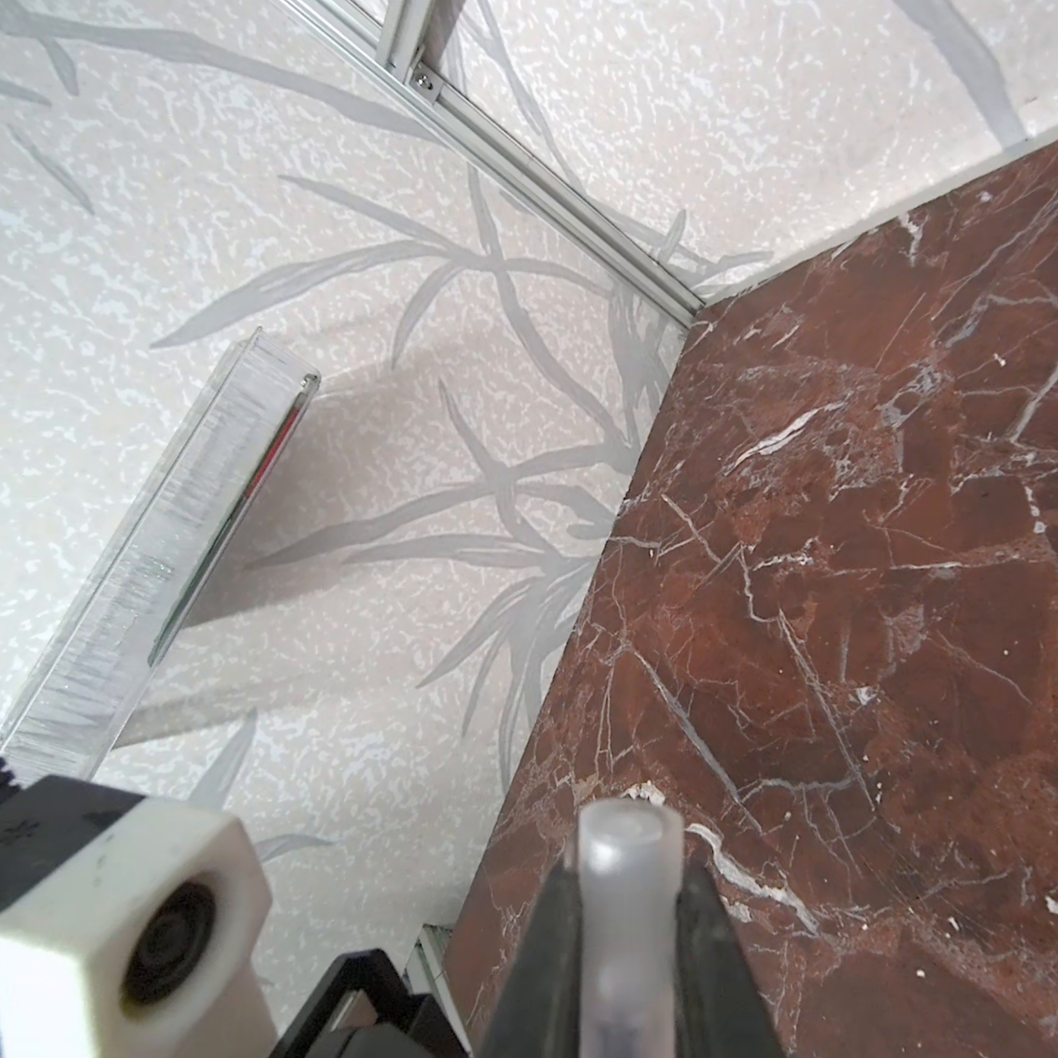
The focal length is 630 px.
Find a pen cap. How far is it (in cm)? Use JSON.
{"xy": [631, 850], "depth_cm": 8.4}
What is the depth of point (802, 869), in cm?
34.2
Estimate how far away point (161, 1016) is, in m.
0.106
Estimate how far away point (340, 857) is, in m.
0.633
